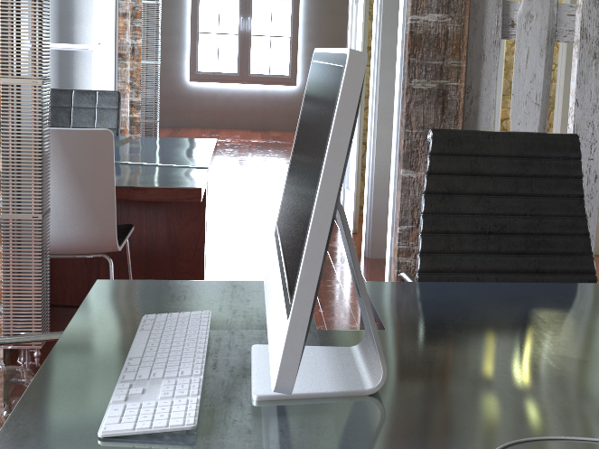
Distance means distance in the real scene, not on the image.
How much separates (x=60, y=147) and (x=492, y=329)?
1.80 m

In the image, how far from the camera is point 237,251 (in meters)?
4.87

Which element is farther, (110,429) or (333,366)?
(333,366)

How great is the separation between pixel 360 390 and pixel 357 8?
15.4 feet

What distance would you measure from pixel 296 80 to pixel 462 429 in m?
11.1

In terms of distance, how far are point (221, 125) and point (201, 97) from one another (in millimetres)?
509

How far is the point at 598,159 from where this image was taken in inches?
96.9

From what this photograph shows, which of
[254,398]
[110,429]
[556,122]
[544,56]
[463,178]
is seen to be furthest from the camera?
[556,122]

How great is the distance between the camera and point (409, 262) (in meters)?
2.45

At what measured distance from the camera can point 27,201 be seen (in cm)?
240

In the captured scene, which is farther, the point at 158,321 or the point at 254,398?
the point at 158,321

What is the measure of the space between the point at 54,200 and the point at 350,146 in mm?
2094

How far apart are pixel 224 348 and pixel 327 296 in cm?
275

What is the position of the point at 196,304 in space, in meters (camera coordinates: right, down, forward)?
(-0.19, 0.15, 1.53)

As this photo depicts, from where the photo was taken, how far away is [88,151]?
276 cm

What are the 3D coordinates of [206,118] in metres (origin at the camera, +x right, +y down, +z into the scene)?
(-1.39, -1.58, 12.00)

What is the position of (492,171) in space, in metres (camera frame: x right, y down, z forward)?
(0.51, -0.14, 2.09)

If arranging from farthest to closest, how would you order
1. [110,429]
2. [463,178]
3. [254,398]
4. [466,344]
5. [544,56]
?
[544,56], [463,178], [466,344], [254,398], [110,429]

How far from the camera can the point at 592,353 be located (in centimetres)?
133

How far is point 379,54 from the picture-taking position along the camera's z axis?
4.56 m

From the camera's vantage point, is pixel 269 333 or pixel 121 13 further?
pixel 121 13

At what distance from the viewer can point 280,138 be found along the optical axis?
36.1 feet

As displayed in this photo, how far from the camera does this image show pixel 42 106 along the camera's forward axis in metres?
2.35
